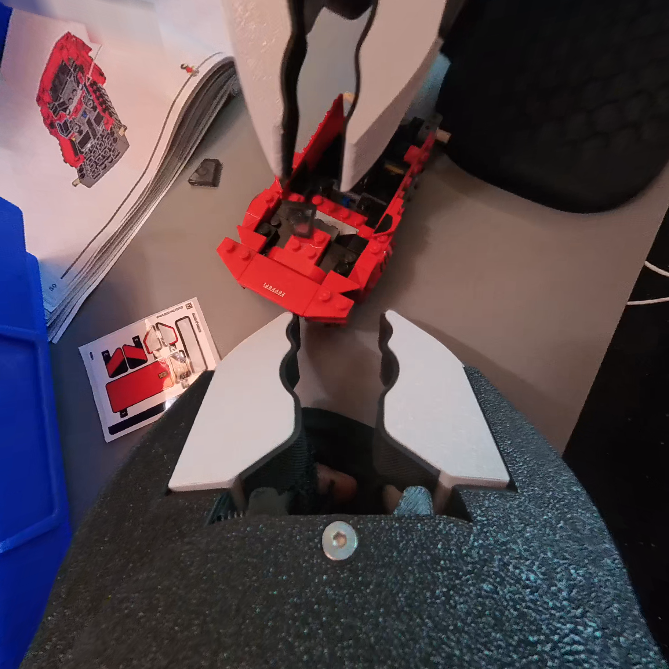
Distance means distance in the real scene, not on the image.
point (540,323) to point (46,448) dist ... 230 millimeters
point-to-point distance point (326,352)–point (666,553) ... 189 millimeters
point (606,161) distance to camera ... 146 millimeters
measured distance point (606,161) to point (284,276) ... 172 millimeters
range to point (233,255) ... 130 millimeters
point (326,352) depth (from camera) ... 154 millimeters
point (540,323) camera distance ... 150 millimeters
